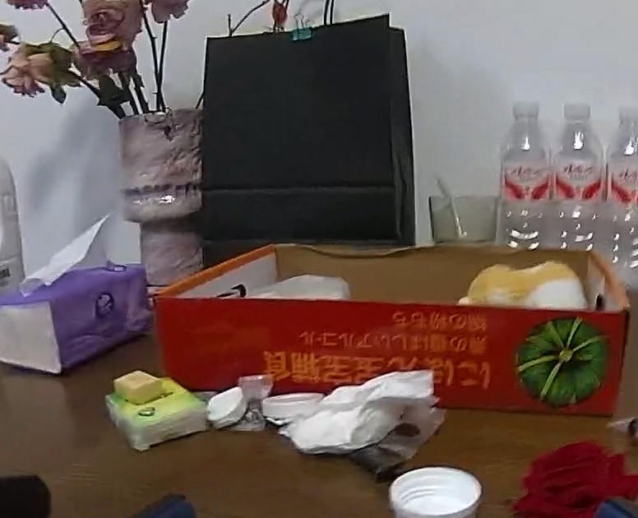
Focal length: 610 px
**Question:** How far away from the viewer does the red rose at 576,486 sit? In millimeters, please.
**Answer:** The red rose at 576,486 sits about 229mm away.

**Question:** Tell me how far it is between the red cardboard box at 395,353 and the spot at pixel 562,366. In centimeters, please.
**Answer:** 10.5cm

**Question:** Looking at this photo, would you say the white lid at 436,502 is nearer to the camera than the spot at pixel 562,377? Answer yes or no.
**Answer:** yes

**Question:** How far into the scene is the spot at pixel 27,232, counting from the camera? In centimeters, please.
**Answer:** Around 107.5cm.

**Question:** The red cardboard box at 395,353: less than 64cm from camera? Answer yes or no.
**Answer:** yes

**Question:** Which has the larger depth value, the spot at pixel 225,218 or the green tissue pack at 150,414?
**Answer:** Probably the spot at pixel 225,218.

